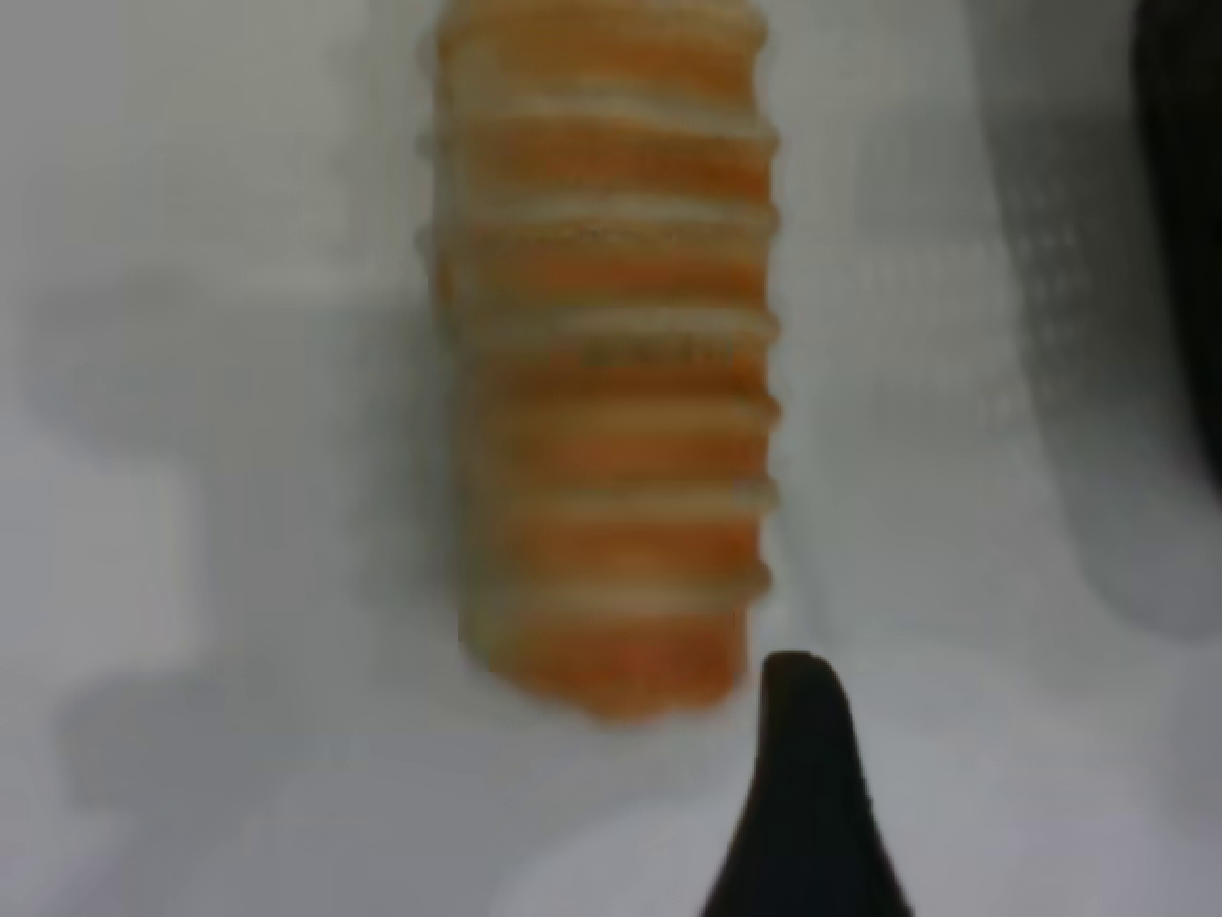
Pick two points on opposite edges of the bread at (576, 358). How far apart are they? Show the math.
True size ≈ 6.1 cm
Opposite edges: (452, 359), (767, 357)
Apparent size = √((767 − 452)² + (359 − 357)²) = 315 px
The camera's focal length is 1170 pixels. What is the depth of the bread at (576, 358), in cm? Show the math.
Depth = focal length × true size / apparent size = 1170 × 6.1 / 315 = 22.7 cm
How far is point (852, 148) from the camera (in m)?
0.262
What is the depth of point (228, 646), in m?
0.228
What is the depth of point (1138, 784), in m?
0.282
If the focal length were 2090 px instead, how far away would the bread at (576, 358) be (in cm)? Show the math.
Depth = focal length × true size / apparent size = 2090 × 6.1 / 315 = 40.5 cm
